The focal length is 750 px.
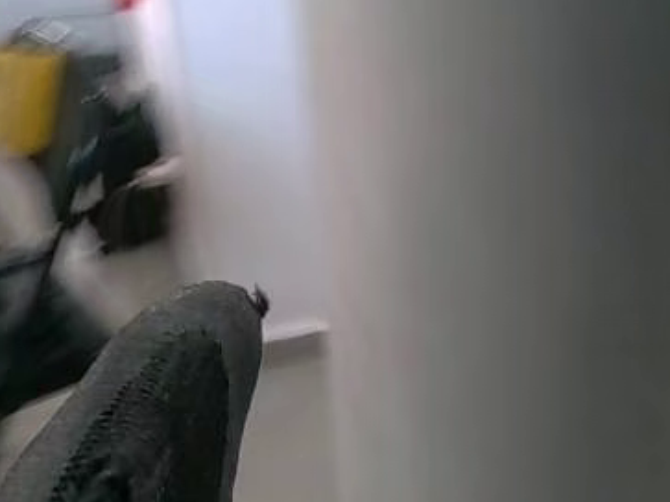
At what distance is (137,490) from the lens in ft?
0.221

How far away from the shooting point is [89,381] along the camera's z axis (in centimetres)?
7.9

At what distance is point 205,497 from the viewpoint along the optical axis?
0.076 meters

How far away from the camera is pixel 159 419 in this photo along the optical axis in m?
0.073

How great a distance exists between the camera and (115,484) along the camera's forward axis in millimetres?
66

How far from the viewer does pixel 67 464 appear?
0.066m
